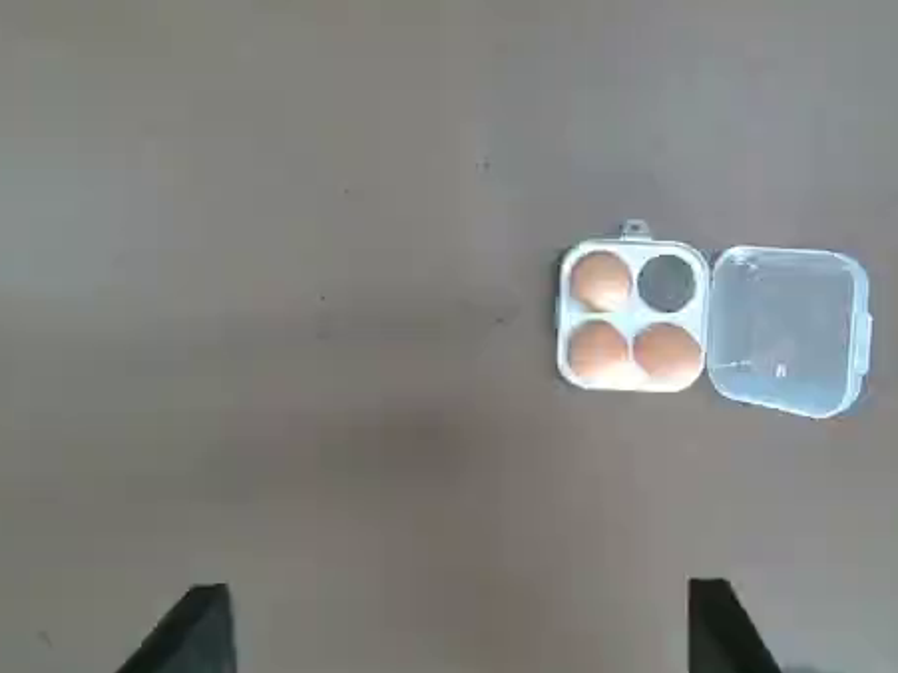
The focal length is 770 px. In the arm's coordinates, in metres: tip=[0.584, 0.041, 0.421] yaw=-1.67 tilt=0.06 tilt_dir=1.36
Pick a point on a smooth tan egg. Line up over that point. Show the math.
Smooth tan egg: pixel (598, 357)
Going straight down, the gripper lands at: (532, 328)
Gap right in the image ~ 0.046 m
Gap up in the image ~ -0.015 m
Image right, in the arm's axes = (cos(yaw), sin(yaw)) = (cos(-1.67), sin(-1.67)) = (-0.099, -0.995)
Image up, in the arm's axes = (-sin(yaw), cos(yaw)) = (0.995, -0.099)
Move = gap right * image right + gap up * image up = 0.046 * (-0.099, -0.995) + (-0.015) * (0.995, -0.099) = (-0.019, -0.044) m
Target = tip + move = (0.584, 0.041) + (-0.019, -0.044) = (0.565, -0.003) m
Length of the move = sqrt((-0.019)**2 + (-0.044)**2) = 0.048 m
Lined up already (within 0.02 m)? 0.048 >= 0.02, so no
